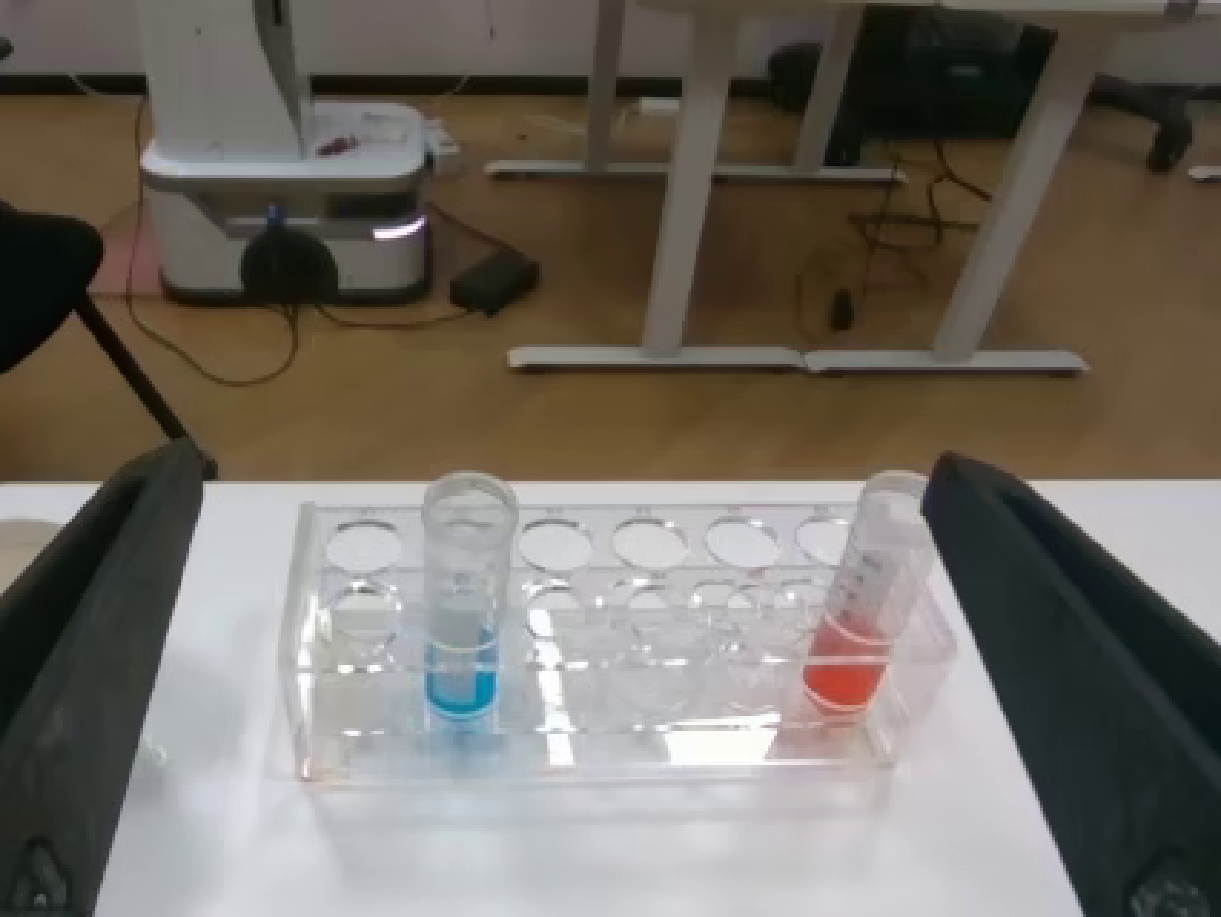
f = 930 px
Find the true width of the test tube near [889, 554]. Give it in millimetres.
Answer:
I'd say 29 mm.
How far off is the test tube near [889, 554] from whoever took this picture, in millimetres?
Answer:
304 mm or so.
